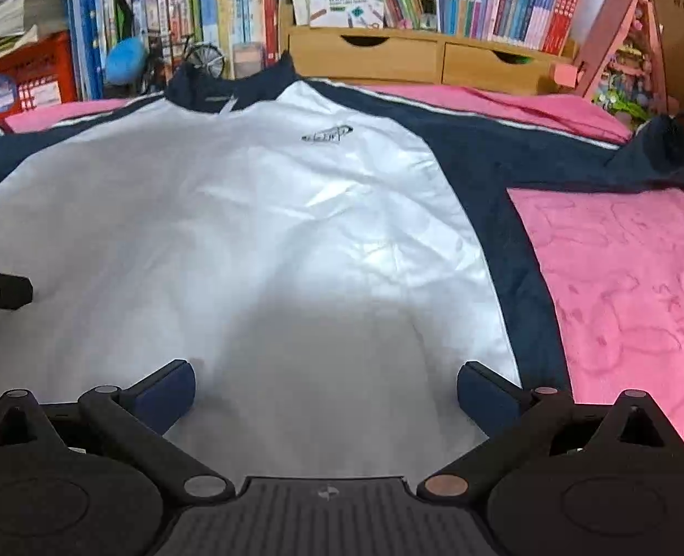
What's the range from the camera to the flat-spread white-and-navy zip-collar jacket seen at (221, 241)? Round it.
21 centimetres
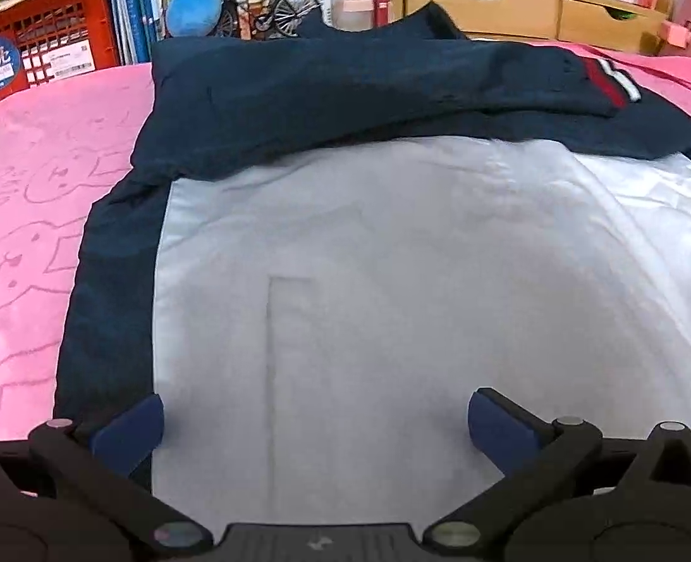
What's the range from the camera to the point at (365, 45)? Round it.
35 centimetres
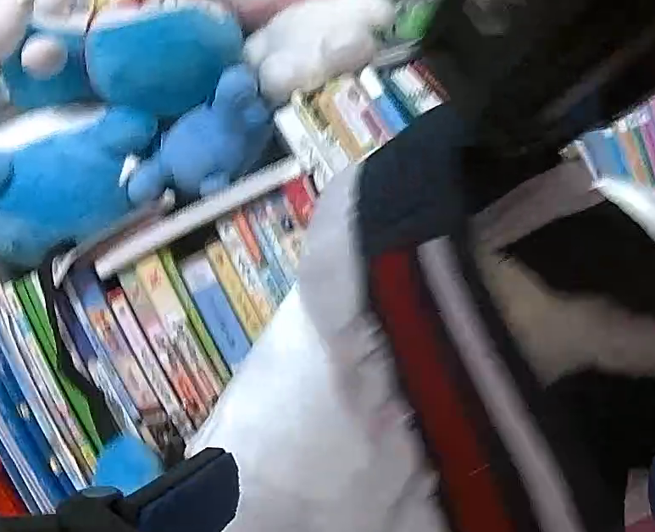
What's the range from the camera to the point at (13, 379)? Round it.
49 centimetres
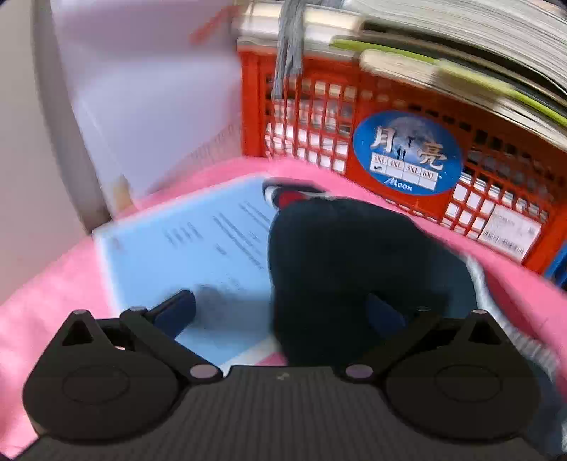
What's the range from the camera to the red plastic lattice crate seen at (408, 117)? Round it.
19 centimetres
